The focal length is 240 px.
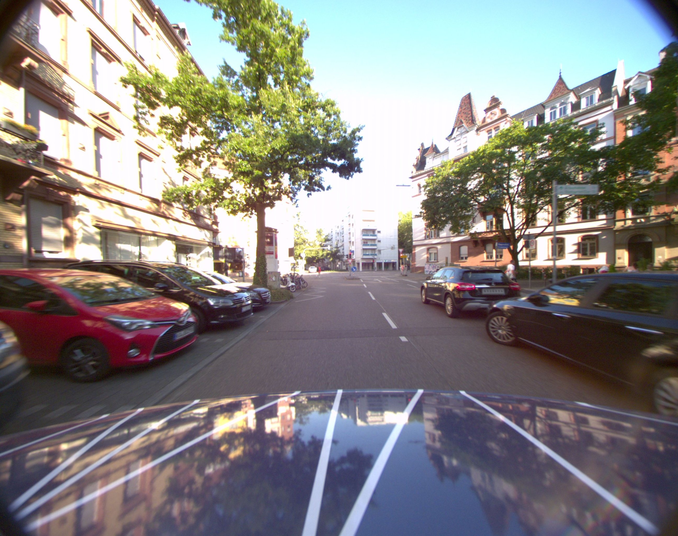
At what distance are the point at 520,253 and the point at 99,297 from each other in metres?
29.6

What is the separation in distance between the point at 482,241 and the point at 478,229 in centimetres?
189

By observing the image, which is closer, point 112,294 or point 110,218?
point 112,294

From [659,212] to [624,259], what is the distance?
14.8ft

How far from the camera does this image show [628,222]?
2245 cm

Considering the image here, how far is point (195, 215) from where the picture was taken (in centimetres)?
1765

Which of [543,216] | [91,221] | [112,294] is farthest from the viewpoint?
[543,216]

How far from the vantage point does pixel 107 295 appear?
13.3ft

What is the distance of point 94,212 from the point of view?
10297 millimetres

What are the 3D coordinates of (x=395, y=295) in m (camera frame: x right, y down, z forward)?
(3.04, 1.38, 13.15)

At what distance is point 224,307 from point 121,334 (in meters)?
2.30

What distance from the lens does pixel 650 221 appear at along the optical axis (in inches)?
844

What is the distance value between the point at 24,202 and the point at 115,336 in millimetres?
9735

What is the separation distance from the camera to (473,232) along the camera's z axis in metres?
33.8

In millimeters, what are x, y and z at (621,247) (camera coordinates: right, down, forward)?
(26980, -2168, 22881)

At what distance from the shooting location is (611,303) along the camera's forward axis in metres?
2.71

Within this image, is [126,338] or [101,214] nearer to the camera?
[126,338]

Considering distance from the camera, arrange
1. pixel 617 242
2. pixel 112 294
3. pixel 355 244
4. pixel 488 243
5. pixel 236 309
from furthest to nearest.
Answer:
pixel 355 244 > pixel 488 243 > pixel 617 242 > pixel 236 309 > pixel 112 294

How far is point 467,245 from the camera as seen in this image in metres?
34.6

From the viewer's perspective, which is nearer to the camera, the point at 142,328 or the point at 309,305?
the point at 142,328

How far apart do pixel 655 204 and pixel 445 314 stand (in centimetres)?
2933

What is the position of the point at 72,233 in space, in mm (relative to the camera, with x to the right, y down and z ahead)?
(-10818, -1497, 9612)

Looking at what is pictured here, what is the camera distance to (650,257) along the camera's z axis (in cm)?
2157
